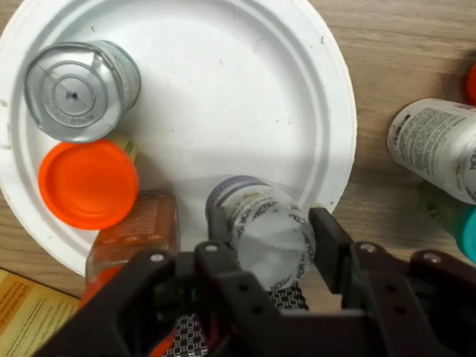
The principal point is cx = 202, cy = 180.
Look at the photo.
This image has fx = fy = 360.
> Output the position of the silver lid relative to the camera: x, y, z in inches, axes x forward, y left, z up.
(6.2, 2.2, 1.7)
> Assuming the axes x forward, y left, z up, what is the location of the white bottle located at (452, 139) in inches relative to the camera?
(7.1, -4.8, 0.8)
